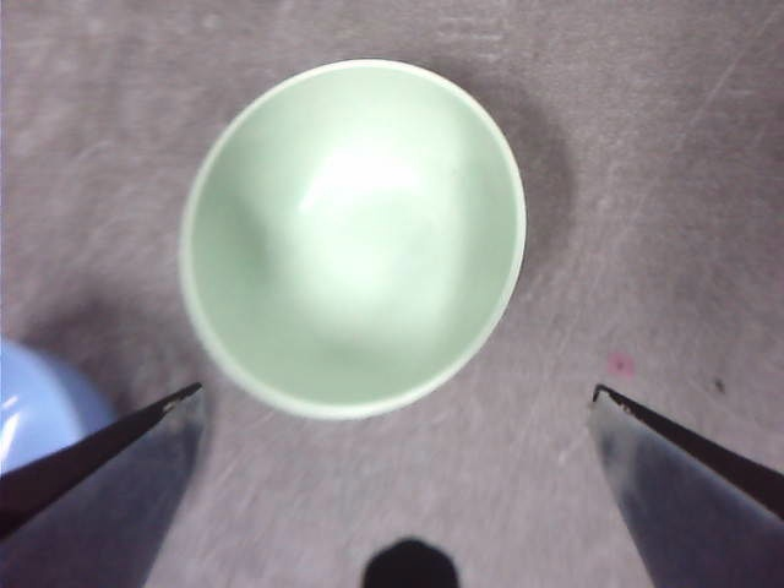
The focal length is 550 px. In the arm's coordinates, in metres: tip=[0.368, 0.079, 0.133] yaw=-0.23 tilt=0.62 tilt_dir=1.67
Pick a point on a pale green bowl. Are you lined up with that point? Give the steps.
Pale green bowl: at (355, 223)
Spot straight below the gripper: (458, 404)
Gap right in the picture ≈ -0.047 m
Gap up in the picture ≈ 0.085 m
Picture right, in the arm's axes = (cos(yaw), sin(yaw)) = (cos(-0.23), sin(-0.23)) = (0.974, -0.228)
Picture up, in the arm's axes = (-sin(yaw), cos(yaw)) = (0.228, 0.974)
Move = gap right · picture right + gap up · picture up = -0.047 · (0.974, -0.228) + 0.085 · (0.228, 0.974) = (-0.026, 0.094) m
Target = tip + move = (0.368, 0.079) + (-0.026, 0.094) = (0.342, 0.173) m
Length of the move = √((-0.026)² + 0.094²) = 0.098 m
Lined up (within 0.02 m)? 0.098 ≥ 0.02, so no
